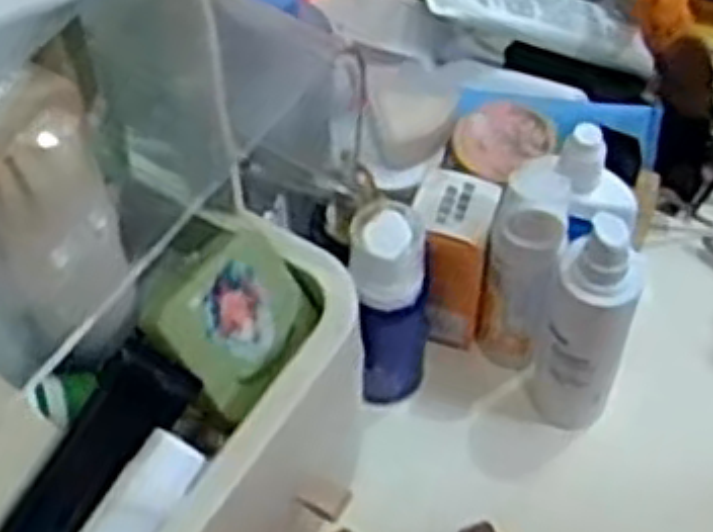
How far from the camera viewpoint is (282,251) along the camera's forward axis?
548mm

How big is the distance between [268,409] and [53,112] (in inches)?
5.74

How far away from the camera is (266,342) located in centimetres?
53.6

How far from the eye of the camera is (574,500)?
64.9 centimetres

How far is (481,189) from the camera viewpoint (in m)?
0.630

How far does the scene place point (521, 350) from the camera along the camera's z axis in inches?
27.10

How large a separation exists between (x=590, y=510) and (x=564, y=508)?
14mm

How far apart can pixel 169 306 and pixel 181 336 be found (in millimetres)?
14

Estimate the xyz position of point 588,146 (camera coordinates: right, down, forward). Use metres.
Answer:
(0.114, -0.059, 0.602)

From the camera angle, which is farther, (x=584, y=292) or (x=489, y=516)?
(x=489, y=516)

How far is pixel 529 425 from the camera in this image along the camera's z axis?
66.9 cm

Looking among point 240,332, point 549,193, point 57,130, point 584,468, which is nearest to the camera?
point 57,130

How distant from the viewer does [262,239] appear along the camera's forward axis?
547 mm

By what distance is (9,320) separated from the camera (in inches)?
20.17

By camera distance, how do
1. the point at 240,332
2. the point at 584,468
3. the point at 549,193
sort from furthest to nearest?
1. the point at 584,468
2. the point at 549,193
3. the point at 240,332

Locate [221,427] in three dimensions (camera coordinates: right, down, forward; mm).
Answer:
(-57, 69, 540)

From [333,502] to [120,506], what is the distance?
0.362 feet

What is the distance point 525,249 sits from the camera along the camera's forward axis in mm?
614

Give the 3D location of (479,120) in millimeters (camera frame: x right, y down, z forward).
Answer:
(68, -81, 684)

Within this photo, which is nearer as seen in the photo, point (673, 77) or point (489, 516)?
point (489, 516)

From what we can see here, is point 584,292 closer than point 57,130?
No

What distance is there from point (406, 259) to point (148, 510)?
17.6 centimetres

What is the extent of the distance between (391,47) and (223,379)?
0.983 ft
